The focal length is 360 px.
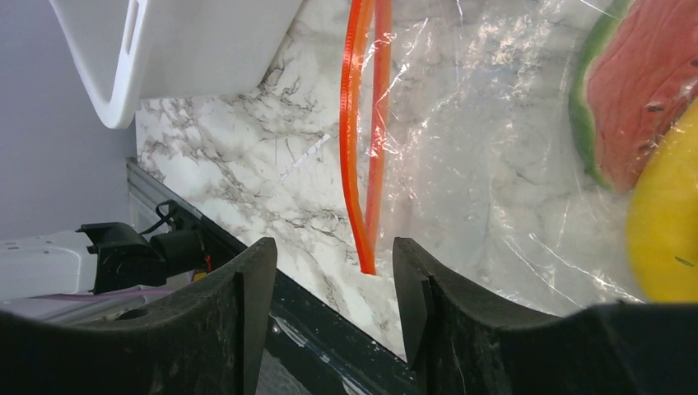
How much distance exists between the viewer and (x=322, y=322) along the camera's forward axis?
1.268 feet

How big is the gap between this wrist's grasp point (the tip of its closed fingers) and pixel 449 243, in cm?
14.5

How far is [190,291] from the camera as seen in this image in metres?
0.089

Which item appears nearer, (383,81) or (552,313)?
(552,313)

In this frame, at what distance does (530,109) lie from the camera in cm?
21.7

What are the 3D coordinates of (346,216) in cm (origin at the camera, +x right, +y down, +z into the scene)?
(-0.5, 1.6, 33.4)

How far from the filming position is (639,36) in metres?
0.150

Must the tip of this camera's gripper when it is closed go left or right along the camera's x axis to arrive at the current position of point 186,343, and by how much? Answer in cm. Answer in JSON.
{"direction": "left", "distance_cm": 2.4}

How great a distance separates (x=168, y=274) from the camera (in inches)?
18.74

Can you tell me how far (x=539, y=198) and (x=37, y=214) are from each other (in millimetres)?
762

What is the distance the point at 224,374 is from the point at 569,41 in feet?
0.754

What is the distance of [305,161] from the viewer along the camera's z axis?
0.357m

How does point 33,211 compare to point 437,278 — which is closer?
point 437,278

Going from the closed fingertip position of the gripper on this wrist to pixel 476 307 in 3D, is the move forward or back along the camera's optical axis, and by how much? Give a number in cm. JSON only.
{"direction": "back", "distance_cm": 7.3}

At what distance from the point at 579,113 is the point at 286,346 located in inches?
15.46

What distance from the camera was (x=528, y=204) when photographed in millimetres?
227

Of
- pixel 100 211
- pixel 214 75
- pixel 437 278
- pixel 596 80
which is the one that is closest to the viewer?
pixel 437 278

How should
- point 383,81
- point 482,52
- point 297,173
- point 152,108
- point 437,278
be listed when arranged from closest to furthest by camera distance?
point 437,278 < point 482,52 < point 383,81 < point 297,173 < point 152,108

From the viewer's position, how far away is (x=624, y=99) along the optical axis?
0.165m

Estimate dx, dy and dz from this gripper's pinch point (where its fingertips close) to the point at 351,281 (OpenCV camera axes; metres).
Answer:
(0.006, 0.061, 0.196)

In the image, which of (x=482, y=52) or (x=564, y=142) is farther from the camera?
(x=482, y=52)

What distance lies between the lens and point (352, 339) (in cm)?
36.0

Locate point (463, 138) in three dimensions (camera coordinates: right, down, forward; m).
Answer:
(0.077, -0.043, 0.248)

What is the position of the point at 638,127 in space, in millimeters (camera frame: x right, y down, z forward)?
(139, -35, 170)

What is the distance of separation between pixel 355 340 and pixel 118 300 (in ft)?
0.945

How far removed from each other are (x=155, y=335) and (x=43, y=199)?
0.740m

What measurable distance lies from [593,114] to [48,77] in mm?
715
